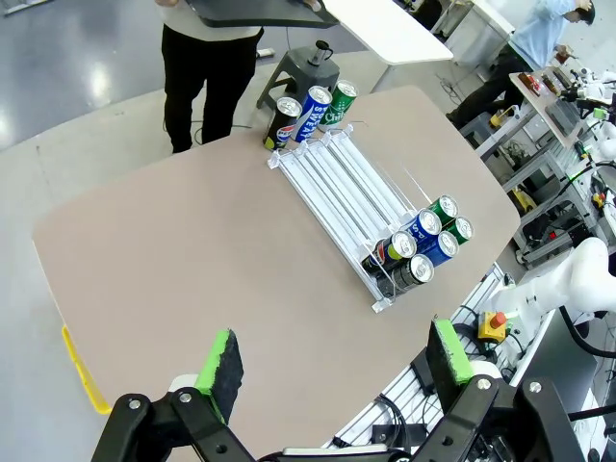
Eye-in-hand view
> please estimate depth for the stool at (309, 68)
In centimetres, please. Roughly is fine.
Estimated at 169 cm.
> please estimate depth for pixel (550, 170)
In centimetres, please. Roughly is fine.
Estimated at 232 cm.
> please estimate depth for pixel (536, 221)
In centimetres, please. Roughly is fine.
Estimated at 224 cm.
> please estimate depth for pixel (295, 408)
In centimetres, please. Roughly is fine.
Estimated at 53 cm.
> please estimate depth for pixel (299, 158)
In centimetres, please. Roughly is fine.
Estimated at 74 cm.
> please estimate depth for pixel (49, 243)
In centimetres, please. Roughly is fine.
Estimated at 48 cm.
